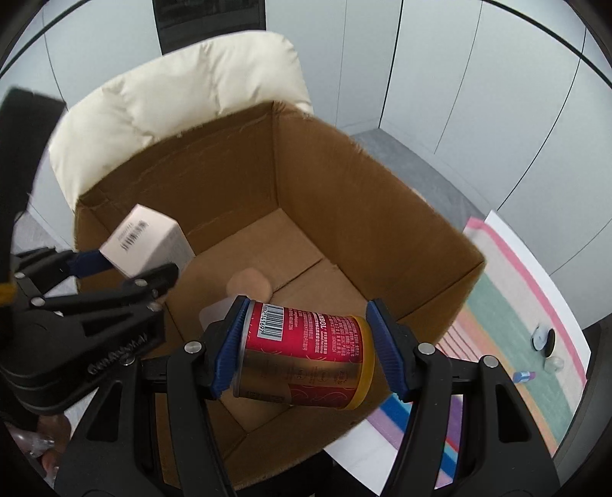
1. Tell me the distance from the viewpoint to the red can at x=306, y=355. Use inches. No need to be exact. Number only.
4
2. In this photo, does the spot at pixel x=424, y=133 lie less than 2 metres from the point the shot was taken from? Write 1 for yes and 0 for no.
1
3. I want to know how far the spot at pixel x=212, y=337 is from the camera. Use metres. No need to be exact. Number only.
0.08
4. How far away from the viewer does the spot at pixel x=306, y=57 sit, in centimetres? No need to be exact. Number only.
77
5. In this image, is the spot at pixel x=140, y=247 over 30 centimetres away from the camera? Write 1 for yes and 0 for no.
0
